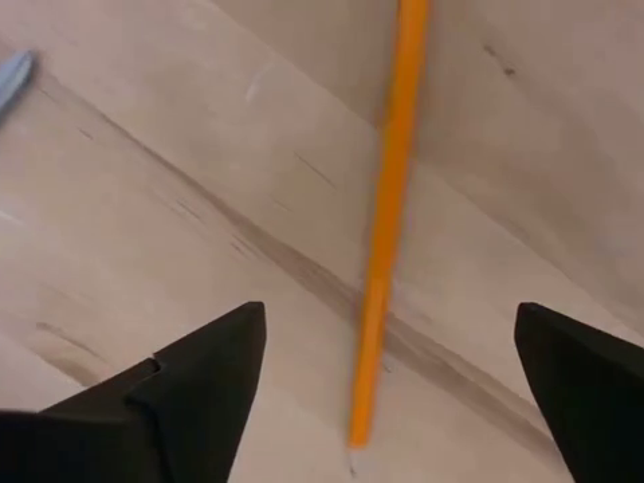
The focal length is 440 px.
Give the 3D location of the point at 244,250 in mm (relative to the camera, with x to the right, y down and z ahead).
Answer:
(-25, 3, 148)

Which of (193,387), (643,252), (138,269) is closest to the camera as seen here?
(193,387)

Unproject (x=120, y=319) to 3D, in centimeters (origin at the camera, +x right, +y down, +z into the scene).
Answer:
(-7.2, 2.8, 16.2)

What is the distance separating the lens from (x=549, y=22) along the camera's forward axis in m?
0.116

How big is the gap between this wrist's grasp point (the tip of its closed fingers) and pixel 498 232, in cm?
5.0

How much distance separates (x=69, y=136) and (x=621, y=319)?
191 mm

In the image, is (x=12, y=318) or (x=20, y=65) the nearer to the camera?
(x=20, y=65)

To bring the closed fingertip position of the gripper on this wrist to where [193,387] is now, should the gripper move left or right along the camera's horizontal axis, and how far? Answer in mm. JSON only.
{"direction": "left", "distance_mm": 41}

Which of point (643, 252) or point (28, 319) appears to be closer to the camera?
point (643, 252)

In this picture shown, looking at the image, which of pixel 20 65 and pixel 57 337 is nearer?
pixel 20 65

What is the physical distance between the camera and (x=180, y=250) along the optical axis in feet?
0.494

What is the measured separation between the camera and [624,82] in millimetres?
117

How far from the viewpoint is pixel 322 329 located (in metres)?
0.153

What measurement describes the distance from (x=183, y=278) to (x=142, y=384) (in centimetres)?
9.1

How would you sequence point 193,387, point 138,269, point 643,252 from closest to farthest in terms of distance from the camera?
point 193,387 → point 643,252 → point 138,269

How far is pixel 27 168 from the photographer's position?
150mm

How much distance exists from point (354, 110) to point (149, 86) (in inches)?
2.47

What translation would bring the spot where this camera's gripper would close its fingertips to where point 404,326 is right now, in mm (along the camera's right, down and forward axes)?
(8, 11, 42)

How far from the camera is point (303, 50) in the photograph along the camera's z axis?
5.08 inches

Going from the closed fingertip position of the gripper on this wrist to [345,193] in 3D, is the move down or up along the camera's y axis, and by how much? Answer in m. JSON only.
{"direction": "up", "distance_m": 0.034}

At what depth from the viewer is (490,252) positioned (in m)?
0.137

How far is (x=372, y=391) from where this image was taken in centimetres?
15.4

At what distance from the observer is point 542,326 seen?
90 mm

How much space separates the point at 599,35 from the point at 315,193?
9.5cm

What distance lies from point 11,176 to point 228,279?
79mm

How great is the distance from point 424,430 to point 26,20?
0.188 metres

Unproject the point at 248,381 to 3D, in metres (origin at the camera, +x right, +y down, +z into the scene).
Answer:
(-0.015, 0.030, 0.093)
